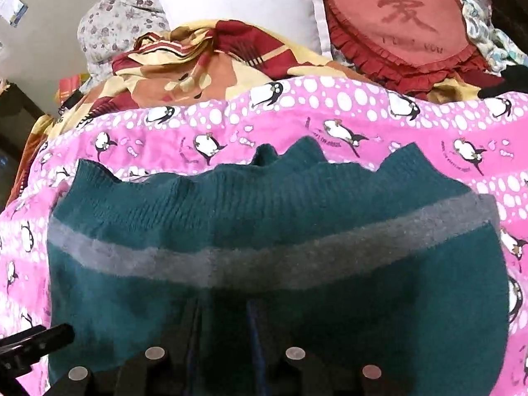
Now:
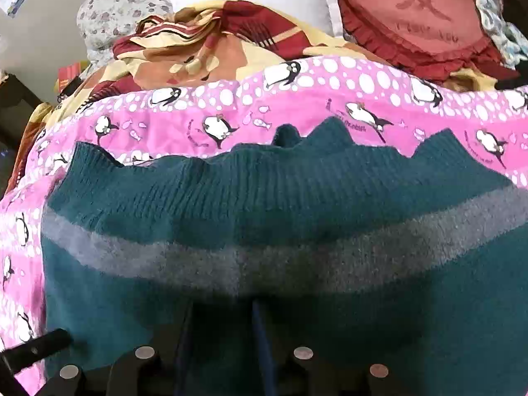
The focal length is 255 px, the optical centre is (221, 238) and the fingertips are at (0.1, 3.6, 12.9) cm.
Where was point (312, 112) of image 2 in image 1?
[291, 131]
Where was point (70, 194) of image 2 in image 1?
[73, 206]
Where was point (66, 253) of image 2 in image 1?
[70, 258]
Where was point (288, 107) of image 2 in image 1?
[271, 126]
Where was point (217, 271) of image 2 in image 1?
[194, 269]
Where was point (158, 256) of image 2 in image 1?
[149, 259]
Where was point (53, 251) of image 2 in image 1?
[58, 256]
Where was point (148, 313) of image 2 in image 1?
[142, 306]
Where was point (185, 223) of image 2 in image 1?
[172, 232]
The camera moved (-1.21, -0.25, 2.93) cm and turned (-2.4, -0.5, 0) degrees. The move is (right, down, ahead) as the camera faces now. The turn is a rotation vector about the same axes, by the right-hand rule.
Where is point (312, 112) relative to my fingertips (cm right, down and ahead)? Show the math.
Same point in image 1: (291, 131)
Lens distortion: too large to triangulate
Depth by eye ~ 23.4 cm
Right of the camera ~ 9.6 cm
Down from the camera ~ -13.3 cm
Offset = (right, down, depth) - fingertips = (9.6, -13.3, 23.4) - (0.1, 3.6, 12.9) = (9.5, -16.9, 10.5) cm
Would the fingertips close on that exact spot? no
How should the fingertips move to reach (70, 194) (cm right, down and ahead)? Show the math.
Same point in image 1: (73, 206)
Lens distortion: too large to triangulate
Depth by eye ~ 19.4 cm
Right of the camera ~ -13.4 cm
Down from the camera ~ -3.8 cm
Offset = (right, down, depth) - fingertips = (-13.4, -3.8, 19.4) - (0.1, 3.6, 12.9) = (-13.5, -7.4, 6.5) cm
Would the fingertips close on that exact spot? no
